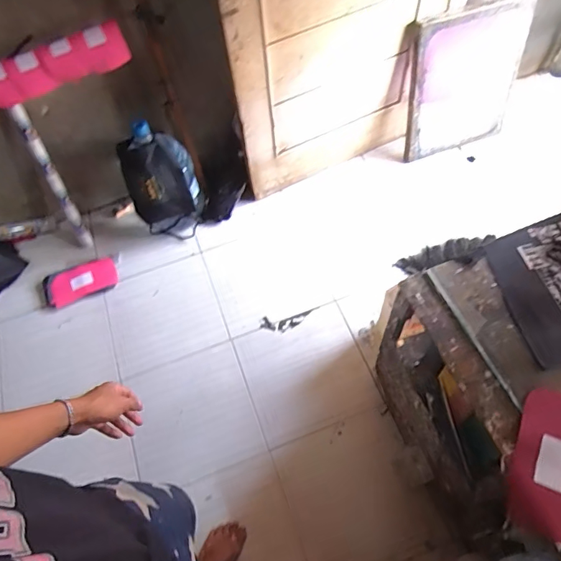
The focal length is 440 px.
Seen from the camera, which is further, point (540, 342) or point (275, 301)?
point (275, 301)

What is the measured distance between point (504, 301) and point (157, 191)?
1.152 m

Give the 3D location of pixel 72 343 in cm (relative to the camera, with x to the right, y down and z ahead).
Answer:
(-75.0, 22.5, 160.0)

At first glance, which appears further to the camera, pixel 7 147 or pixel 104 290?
pixel 104 290

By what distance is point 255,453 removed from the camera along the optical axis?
54.37 inches

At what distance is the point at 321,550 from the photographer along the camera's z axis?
1.242 m

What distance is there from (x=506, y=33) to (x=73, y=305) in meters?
1.824

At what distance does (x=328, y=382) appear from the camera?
4.834ft

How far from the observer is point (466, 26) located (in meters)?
1.501

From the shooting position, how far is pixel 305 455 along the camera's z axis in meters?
1.362

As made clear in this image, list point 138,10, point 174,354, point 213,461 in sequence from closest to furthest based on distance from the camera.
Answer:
1. point 138,10
2. point 213,461
3. point 174,354

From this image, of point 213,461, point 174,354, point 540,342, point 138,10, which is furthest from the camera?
point 174,354

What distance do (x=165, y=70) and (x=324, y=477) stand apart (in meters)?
1.357

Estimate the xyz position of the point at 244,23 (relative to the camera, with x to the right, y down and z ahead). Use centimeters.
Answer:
(-9.9, -70.2, 121.1)

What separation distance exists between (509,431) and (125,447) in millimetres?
1068

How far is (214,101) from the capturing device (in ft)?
5.096

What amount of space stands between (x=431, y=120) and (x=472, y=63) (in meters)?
0.244

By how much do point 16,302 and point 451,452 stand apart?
157.5 cm

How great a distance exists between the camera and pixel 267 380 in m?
1.494

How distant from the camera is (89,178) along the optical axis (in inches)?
63.49

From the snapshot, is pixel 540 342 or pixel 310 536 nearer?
pixel 540 342

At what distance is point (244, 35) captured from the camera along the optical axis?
124.1 centimetres

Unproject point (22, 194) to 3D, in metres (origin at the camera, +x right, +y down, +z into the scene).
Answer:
(-0.916, -0.306, 1.578)
